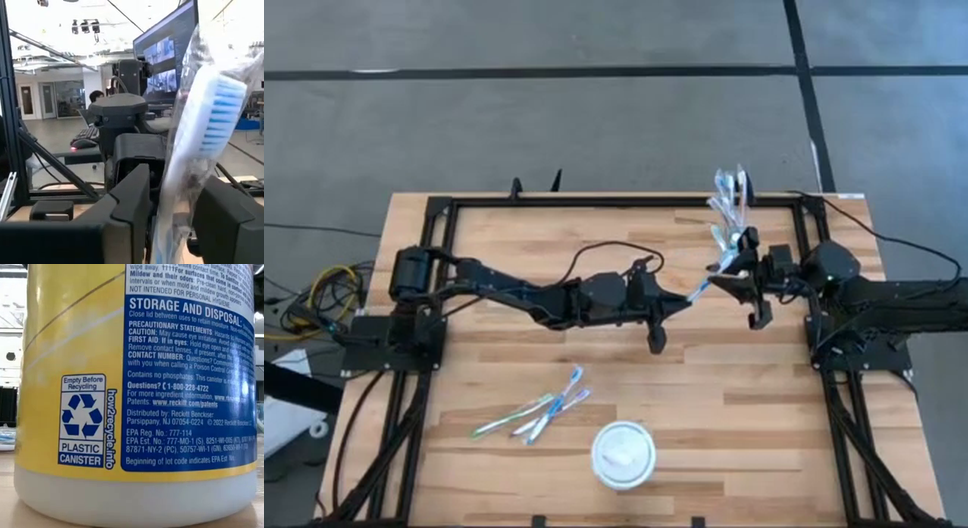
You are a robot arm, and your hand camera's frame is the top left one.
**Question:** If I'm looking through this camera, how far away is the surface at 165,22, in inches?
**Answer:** Somewhere near 44.3in.

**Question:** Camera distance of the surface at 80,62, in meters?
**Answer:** Roughly 4.862m from the viewpoint.

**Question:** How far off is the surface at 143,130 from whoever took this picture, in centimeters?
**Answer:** The depth is 27.2cm.

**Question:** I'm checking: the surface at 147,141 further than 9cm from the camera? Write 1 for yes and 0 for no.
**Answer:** 1

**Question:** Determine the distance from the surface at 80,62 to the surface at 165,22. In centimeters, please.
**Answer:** The distance is about 402.1cm.

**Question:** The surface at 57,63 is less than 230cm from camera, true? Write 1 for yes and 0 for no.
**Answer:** 0

